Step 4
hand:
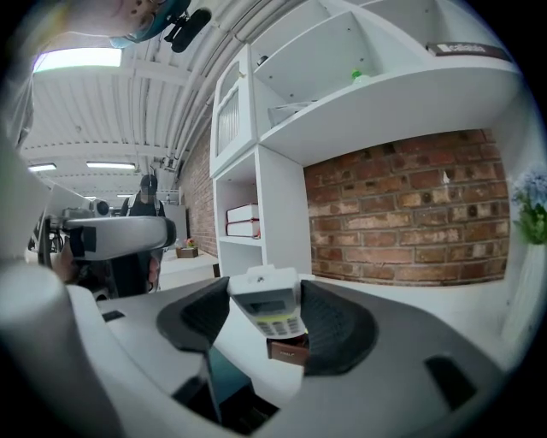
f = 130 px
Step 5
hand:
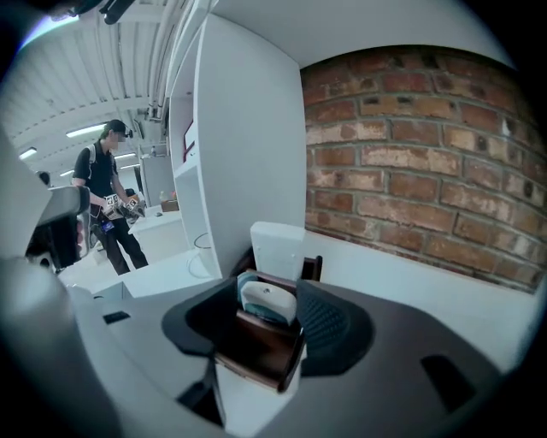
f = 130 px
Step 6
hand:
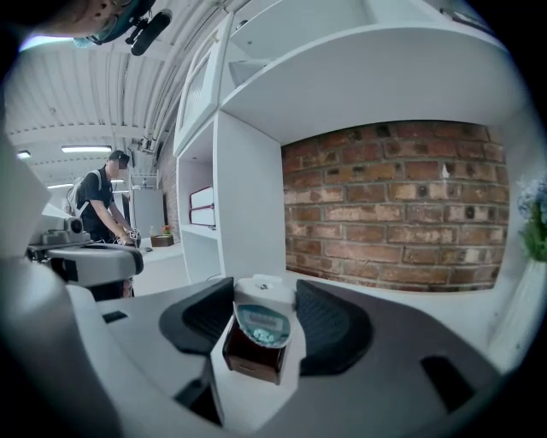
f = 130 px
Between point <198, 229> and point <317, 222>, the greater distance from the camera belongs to point <317, 222>.
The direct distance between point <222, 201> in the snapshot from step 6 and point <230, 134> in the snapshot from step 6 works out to 14.2cm.
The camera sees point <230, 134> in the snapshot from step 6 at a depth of 23.3cm.
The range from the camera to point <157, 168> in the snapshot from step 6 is 250.1cm.
